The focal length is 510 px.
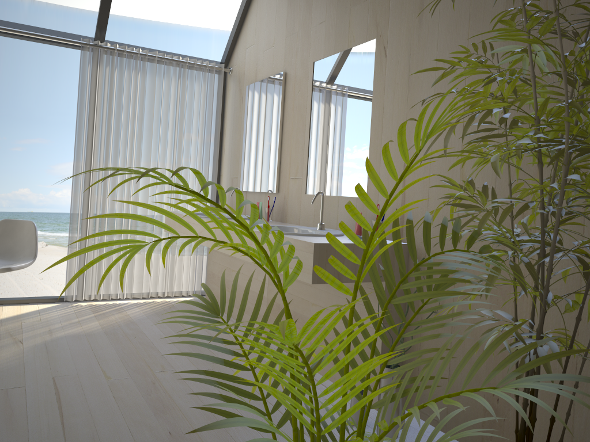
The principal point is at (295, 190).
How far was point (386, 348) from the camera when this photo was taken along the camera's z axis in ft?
7.77

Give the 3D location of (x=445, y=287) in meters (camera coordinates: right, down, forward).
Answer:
(0.31, 0.20, 1.04)

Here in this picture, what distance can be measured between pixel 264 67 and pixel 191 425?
8.89 feet

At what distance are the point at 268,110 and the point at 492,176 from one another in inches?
83.4

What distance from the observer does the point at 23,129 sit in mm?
12966

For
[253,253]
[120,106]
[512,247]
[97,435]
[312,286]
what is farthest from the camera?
[120,106]

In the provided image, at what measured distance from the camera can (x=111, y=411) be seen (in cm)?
218

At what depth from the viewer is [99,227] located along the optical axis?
4.15 meters

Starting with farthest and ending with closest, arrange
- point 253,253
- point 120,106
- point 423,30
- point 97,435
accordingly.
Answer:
1. point 120,106
2. point 423,30
3. point 97,435
4. point 253,253

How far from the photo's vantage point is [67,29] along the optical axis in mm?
13360

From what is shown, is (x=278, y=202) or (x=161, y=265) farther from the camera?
(x=161, y=265)

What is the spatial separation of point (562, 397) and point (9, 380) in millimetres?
2399

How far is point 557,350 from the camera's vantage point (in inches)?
42.2

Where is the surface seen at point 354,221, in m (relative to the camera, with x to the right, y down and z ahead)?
(0.33, 0.17, 2.82)

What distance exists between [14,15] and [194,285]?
11640 millimetres

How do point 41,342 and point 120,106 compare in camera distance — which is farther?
point 120,106

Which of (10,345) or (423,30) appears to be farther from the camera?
(10,345)

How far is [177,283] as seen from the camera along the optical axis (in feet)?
14.6

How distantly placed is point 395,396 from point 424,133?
0.47 meters

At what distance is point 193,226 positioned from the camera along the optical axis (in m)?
3.59

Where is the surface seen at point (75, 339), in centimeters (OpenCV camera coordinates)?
(-135, 92, 315)

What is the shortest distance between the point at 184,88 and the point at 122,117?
0.58m

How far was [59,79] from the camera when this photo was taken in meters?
13.3
